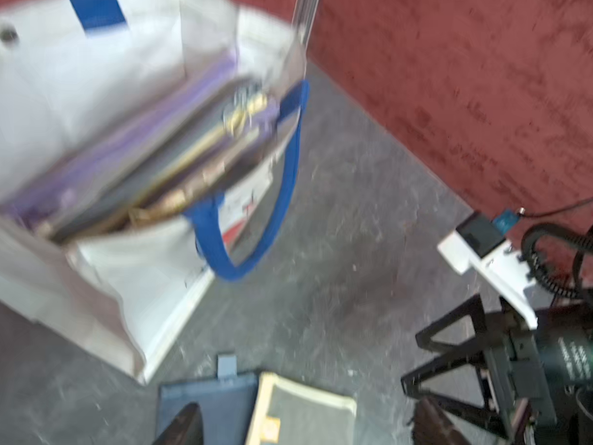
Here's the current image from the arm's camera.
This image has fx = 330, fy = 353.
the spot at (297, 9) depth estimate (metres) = 0.73
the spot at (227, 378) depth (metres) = 0.38
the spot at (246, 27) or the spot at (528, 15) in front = spot at (246, 27)
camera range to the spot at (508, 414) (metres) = 0.22
